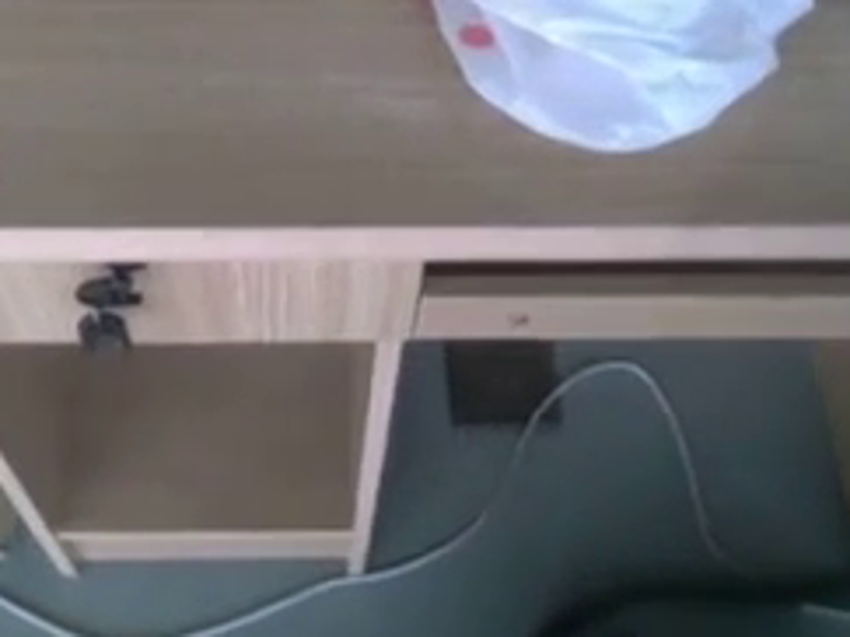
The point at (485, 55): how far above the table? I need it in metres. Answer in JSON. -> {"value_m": 0.032}
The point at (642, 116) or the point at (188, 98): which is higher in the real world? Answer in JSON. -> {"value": "point at (642, 116)"}
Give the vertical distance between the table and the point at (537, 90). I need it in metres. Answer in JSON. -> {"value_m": 0.039}
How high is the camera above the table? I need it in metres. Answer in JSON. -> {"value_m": 0.445}
